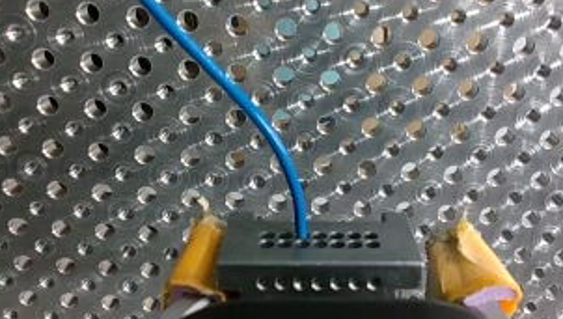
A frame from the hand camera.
(1) Camera-to-point 129,239 range? (in inches) A rough figure will do.
Solution: 12 inches
(2) Quick one: depth of point 375,165? (in inches) A rough figure will do.
Solution: 11 inches
(3) I want to know how far point 194,163 is from the camera. (in inches) A rough figure will do.
Solution: 12 inches
(4) What is the distance between point 375,165 and point 496,249, measured point to point? (in inches) A rough figure will do.
Solution: 3 inches
